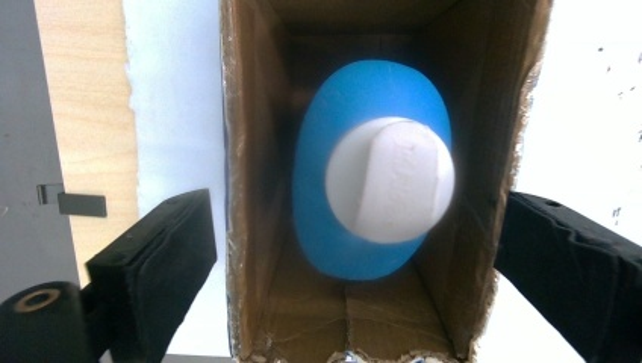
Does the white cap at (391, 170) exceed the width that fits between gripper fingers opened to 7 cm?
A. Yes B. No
B.
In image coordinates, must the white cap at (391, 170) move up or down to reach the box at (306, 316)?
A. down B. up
A.
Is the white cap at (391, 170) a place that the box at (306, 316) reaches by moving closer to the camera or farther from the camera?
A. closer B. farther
A.
